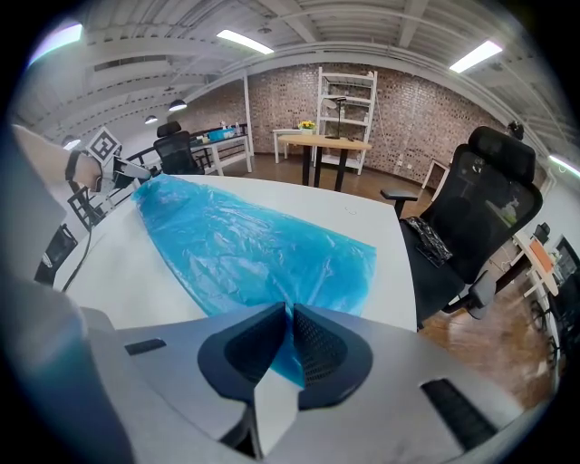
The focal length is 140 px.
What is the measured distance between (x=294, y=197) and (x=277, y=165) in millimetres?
3070

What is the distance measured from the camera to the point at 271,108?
2.784m

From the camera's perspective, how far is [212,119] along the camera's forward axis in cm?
345.5

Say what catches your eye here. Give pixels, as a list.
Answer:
- bag (236, 239)

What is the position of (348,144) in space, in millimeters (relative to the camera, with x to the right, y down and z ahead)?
(505, -801, 1026)

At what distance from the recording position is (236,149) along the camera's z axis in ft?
11.701

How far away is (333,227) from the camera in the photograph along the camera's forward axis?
0.591 feet

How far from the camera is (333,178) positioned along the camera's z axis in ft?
7.614

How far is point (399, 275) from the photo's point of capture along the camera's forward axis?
12.2cm

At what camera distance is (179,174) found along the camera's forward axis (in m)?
1.516

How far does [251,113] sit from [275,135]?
1.576 metres

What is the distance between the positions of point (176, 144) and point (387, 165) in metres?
4.021

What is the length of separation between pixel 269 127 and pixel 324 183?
8.522ft

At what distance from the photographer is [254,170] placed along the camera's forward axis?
8.819 feet

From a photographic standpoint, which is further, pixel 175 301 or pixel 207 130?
pixel 207 130

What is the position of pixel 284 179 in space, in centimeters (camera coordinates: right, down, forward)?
(-12.3, -95.9, 226.8)

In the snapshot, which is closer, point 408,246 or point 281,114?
point 408,246

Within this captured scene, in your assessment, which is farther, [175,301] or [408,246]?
[408,246]
